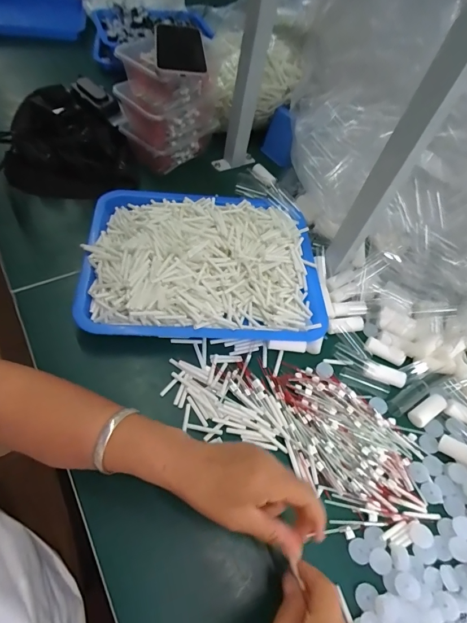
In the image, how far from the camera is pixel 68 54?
72.5cm

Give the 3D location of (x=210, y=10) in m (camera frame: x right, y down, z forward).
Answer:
(-0.053, -0.712, 0.799)

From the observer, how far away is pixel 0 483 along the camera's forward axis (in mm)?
421

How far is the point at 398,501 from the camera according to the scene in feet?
1.313

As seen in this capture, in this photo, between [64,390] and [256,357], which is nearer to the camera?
[64,390]

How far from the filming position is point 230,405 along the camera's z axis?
41.6 centimetres

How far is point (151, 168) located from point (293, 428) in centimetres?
48.0

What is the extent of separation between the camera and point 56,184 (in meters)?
0.514

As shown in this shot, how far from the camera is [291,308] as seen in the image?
49.7 cm

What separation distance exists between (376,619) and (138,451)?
25.9 centimetres

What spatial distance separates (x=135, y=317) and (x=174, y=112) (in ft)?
1.105

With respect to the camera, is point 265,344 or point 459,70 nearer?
point 459,70

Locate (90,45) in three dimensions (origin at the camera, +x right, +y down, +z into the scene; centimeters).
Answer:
(-30.1, -55.9, 70.2)

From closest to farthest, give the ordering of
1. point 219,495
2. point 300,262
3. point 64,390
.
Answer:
point 219,495 → point 64,390 → point 300,262

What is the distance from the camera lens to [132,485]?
0.364 m

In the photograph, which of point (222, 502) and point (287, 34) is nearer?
point (222, 502)

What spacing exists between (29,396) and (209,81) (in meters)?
0.542

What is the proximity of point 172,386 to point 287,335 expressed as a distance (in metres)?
0.160

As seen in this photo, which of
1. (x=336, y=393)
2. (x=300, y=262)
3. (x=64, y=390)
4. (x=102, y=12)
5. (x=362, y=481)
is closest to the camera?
(x=64, y=390)

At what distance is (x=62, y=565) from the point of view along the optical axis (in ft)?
1.346

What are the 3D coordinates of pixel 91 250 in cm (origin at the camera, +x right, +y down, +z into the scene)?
(-19.1, -8.3, 46.2)

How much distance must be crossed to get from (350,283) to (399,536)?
309mm

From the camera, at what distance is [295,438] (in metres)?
0.408
